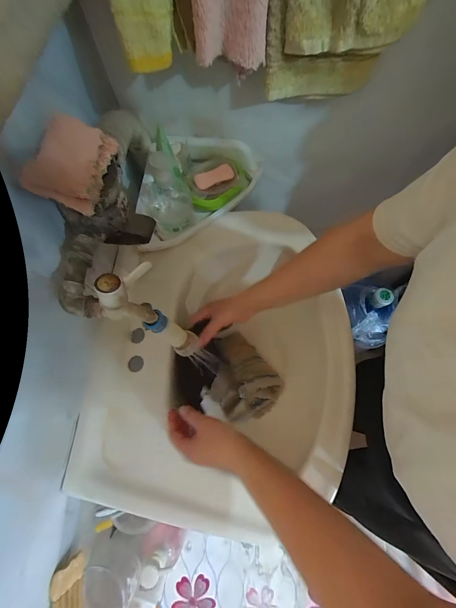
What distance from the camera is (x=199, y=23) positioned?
0.993 feet

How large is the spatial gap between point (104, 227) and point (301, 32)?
1.181 feet

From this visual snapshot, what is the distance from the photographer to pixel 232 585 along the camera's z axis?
0.569 metres

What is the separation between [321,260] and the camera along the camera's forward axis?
379 mm

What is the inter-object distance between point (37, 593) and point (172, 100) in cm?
80.7

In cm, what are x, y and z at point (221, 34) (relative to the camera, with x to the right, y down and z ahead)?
(-0.9, -34.6, 32.6)

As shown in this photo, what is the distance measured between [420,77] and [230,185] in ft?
1.241

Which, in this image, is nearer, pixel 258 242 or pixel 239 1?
pixel 239 1

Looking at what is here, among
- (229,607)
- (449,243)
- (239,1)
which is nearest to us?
(449,243)

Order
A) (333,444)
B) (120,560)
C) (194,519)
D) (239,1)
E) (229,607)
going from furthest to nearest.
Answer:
(229,607)
(120,560)
(333,444)
(194,519)
(239,1)

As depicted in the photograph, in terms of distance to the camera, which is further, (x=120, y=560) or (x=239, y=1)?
(x=120, y=560)

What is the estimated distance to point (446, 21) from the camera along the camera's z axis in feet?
1.219

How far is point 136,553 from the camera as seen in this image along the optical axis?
1.602 feet

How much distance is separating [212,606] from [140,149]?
3.259 ft

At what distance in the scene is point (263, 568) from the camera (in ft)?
1.891

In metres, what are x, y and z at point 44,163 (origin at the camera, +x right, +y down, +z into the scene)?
(-0.191, -0.146, 0.263)

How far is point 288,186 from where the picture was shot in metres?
0.631

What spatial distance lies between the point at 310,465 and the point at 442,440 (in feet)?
0.939

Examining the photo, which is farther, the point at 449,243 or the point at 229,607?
the point at 229,607

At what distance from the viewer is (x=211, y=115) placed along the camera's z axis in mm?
490

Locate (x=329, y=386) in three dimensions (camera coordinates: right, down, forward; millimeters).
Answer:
(189, 154, 471)

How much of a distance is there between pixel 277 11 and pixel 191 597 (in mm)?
1055

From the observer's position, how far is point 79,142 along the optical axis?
0.285 metres
